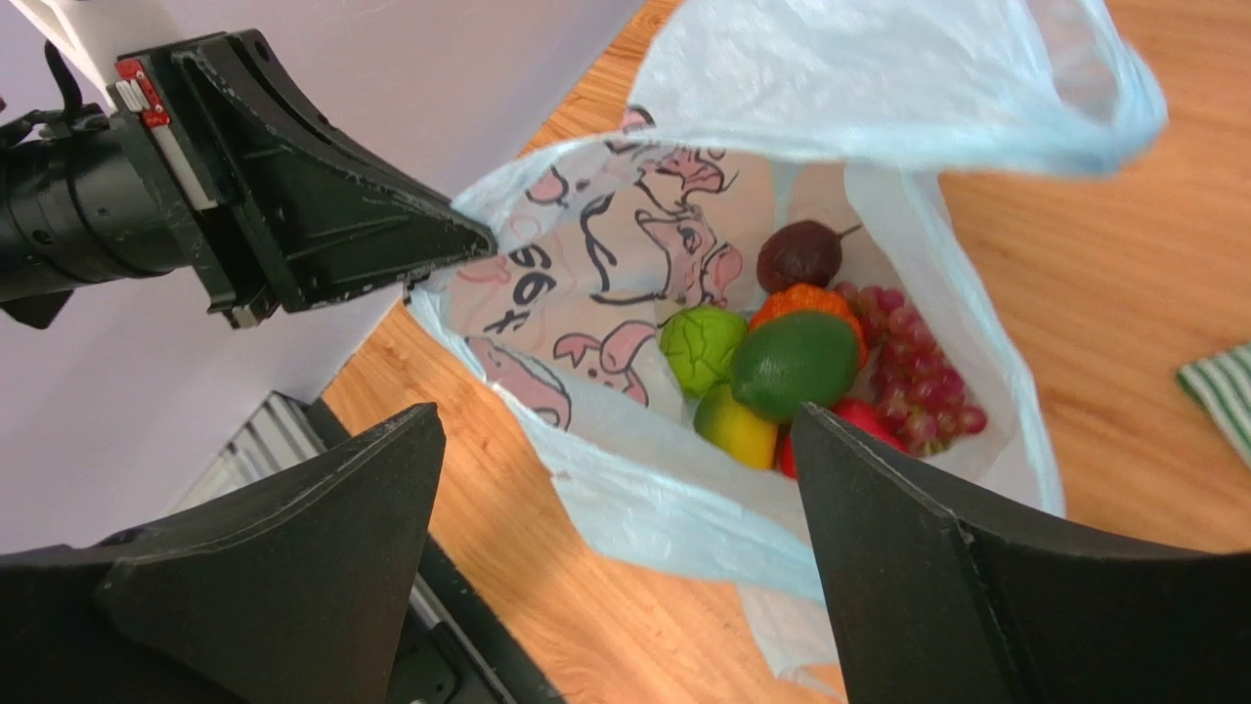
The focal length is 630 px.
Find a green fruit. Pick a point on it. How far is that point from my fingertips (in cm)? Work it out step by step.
Where the fingertips would meet: pixel (614, 422), depth: about 14.9 cm
Green fruit: pixel (797, 358), depth: about 35.7 cm
Forward = object depth - fingertip depth = 35.7 - 14.9 = 20.8 cm
Right of the fingertips: about 10.3 cm
Down from the fingertips: about -1.2 cm
Distance = sqrt(forward^2 + right^2 + down^2) = sqrt(20.8^2 + 10.3^2 + (-1.2)^2) = 23.2 cm
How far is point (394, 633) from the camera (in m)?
0.119
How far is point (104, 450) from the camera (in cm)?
61.2
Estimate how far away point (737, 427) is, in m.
0.390
